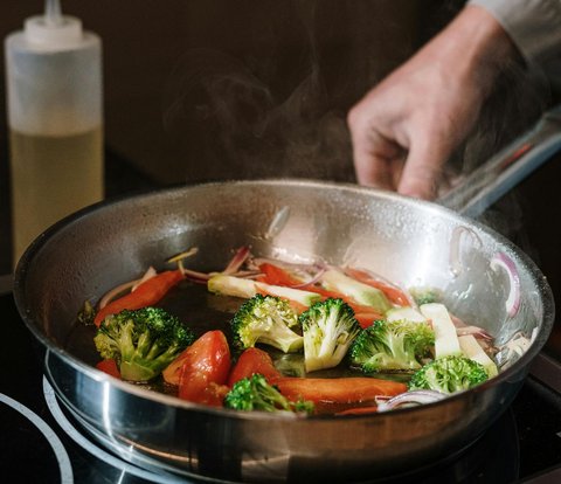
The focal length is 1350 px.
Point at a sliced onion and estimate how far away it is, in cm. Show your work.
Position in the image: (409, 399)
Opposite edges: (378, 405), (444, 394)
Size in the image = √((444 − 378)² + (405 − 394)²) = 67 px
Real size ≈ 3.2 cm
Distance = focal length × real size ÷ size in the image = 1350 × 3.2 ÷ 67 = 64.5 cm
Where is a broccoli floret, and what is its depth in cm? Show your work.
Position in the image: (142, 341)
Opposite edges: (96, 344), (194, 338)
Size in the image = √((194 − 96)² + (344 − 338)²) = 98 px
Real size ≈ 5.0 cm
Distance = focal length × real size ÷ size in the image = 1350 × 5.0 ÷ 98 = 68.9 cm
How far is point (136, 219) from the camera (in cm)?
78.2
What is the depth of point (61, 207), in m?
0.874
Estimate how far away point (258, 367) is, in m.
0.681
